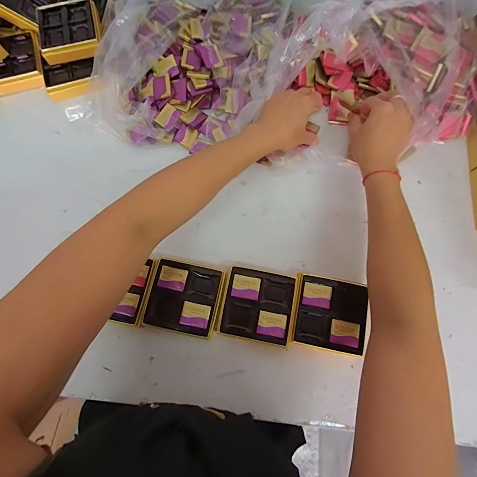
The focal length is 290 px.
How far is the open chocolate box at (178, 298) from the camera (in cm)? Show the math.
Endpoints: (150, 291), (217, 306)
Physical span ≈ 9.9 cm
Apparent span = √((217 − 150)² + (306 − 291)²) = 69 px
Distance from the camera = focal length × physical span ÷ apparent span = 290 × 9.9 ÷ 69 = 41.6 cm
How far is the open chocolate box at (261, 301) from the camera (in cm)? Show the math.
Endpoints: (223, 301), (291, 315)
Physical span ≈ 9.9 cm
Apparent span = √((291 − 223)² + (315 − 301)²) = 69 px
Distance from the camera = focal length × physical span ÷ apparent span = 290 × 9.9 ÷ 69 = 41.6 cm
